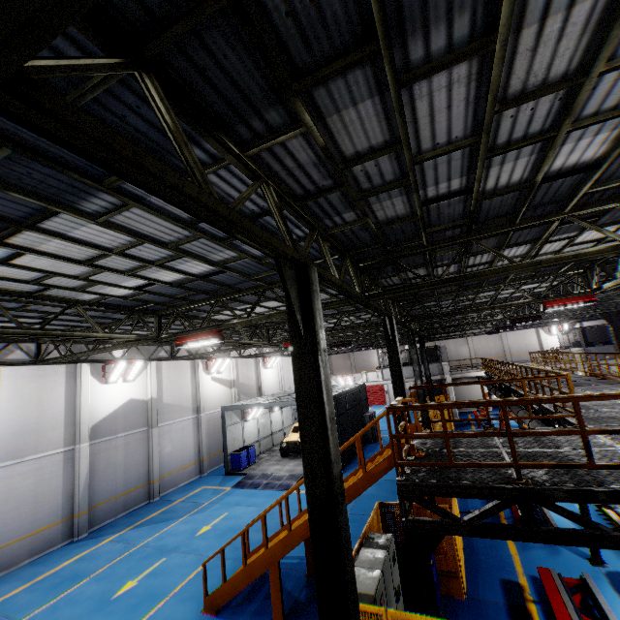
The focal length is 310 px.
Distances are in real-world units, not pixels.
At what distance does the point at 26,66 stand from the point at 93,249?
15.7ft

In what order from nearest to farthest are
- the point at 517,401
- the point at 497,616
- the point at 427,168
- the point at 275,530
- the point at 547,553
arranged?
the point at 427,168, the point at 517,401, the point at 497,616, the point at 547,553, the point at 275,530

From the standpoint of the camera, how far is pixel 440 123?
12.4 ft

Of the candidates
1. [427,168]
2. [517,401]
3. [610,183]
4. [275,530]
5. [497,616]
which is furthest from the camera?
[275,530]

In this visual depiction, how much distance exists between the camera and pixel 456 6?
2.52 metres

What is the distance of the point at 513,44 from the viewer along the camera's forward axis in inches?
114

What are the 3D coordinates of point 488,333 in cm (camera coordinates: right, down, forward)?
(1919, 255, 3328)

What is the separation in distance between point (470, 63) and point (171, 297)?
9.20 metres

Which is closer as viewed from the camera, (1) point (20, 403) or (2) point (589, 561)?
(2) point (589, 561)

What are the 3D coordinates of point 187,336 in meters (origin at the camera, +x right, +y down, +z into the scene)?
(-4.17, 0.91, 10.55)

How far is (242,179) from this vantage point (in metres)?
4.42

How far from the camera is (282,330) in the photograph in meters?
20.2

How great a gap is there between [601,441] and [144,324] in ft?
42.5

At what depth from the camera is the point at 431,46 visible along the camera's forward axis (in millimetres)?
2820

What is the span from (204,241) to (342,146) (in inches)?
137

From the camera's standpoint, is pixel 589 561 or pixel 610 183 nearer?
pixel 610 183

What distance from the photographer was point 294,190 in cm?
483

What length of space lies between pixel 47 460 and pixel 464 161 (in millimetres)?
18993

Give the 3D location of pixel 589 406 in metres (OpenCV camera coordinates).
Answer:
(8.97, 3.09, 9.95)

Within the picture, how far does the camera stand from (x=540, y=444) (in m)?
6.90

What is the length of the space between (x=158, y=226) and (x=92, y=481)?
16.2m

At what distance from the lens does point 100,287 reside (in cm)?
821
